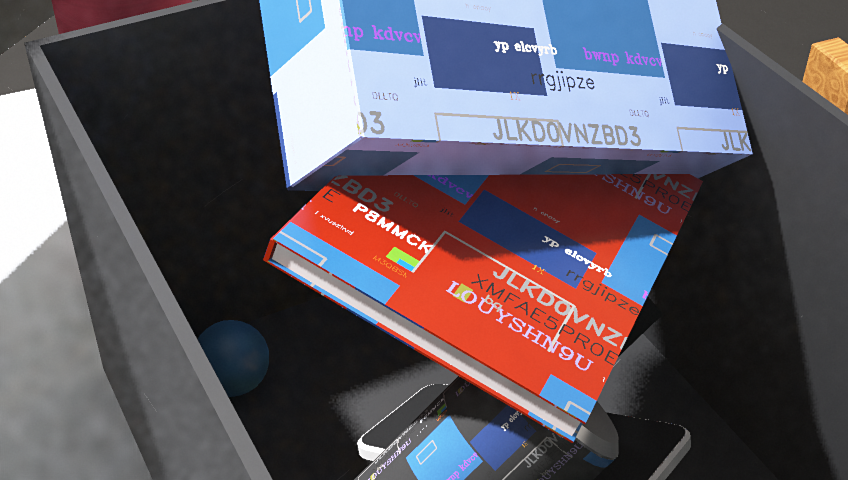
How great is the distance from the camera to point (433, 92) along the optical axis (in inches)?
18.42

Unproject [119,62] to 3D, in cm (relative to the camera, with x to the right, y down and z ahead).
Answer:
(-14.7, -8.6, 58.3)

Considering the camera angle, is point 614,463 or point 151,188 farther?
point 151,188

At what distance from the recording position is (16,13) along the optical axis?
30.26 inches

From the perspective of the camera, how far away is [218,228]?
67.5 centimetres

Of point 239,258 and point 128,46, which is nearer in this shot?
point 128,46

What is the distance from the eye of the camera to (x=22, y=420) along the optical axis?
67.4 cm

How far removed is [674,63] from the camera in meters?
0.55

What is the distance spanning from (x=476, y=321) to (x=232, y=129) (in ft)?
0.80

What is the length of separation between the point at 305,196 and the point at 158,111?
112 mm

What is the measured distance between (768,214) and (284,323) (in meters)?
0.30

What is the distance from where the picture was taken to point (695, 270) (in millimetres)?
653

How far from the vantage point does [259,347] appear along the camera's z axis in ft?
2.19

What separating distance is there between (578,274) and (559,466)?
8.1cm

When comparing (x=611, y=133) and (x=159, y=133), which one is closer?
(x=611, y=133)

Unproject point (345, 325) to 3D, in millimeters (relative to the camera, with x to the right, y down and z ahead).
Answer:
(-47, 52, 728)

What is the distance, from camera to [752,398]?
641 millimetres

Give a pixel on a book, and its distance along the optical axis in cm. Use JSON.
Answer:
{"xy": [495, 272], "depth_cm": 47.3}
